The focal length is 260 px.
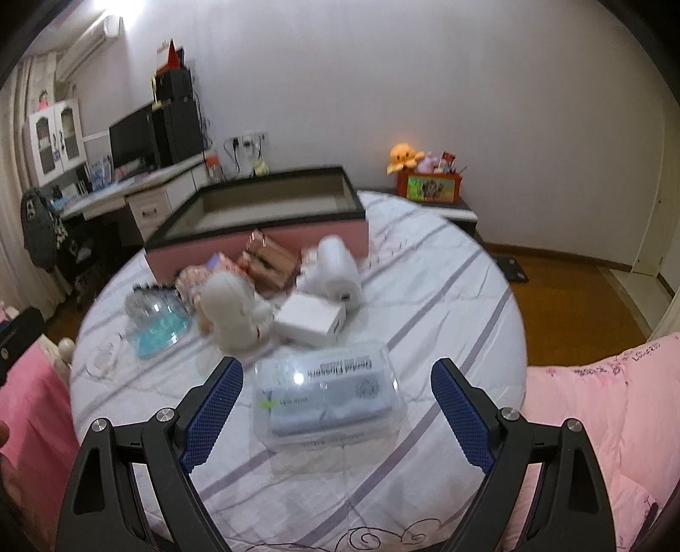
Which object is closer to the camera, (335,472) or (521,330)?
(335,472)

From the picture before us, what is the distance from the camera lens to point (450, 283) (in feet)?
0.844

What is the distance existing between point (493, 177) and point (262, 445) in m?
1.719

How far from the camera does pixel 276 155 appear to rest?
53.93 inches

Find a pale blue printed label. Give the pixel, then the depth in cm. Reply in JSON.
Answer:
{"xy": [327, 398], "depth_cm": 14.0}

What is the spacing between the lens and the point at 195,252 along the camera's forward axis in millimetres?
277

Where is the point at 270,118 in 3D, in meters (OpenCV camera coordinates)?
(-0.367, -0.980, 1.222)

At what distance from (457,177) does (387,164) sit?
410mm

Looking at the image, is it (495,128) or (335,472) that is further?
(495,128)

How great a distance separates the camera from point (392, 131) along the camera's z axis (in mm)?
1223

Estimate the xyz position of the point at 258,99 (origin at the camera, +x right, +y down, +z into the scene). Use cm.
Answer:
(-43.3, -108.3, 114.8)

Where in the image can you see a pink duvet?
[594,403]

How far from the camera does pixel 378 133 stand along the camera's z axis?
123.7 centimetres

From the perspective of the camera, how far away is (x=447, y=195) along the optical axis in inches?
47.61

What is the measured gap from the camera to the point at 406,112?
1.140 meters

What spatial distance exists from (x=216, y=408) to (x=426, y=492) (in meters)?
0.126

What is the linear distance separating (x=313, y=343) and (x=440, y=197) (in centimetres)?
127.6

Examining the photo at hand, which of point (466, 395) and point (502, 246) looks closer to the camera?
point (466, 395)

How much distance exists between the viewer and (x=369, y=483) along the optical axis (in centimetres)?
12.2

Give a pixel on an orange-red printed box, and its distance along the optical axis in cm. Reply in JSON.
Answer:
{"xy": [429, 186], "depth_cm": 119.6}
